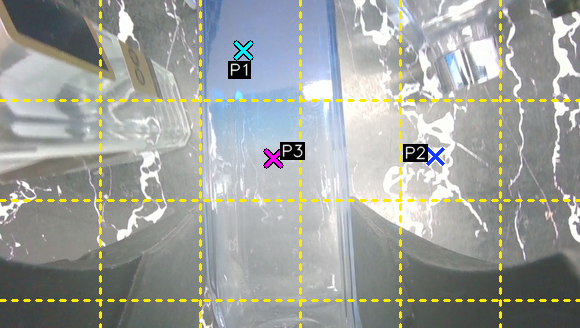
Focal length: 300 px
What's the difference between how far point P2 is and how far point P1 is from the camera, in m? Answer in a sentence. From the viewpoint, point P2 is farther than point P1 by approximately 0.091 m.
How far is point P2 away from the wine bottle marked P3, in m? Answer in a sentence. The estimated distance from the wine bottle marked P3 to point P2 is 0.156 m.
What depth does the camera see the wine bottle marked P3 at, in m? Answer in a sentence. Relative to the camera, the wine bottle marked P3 sits at a depth of 0.123 m.
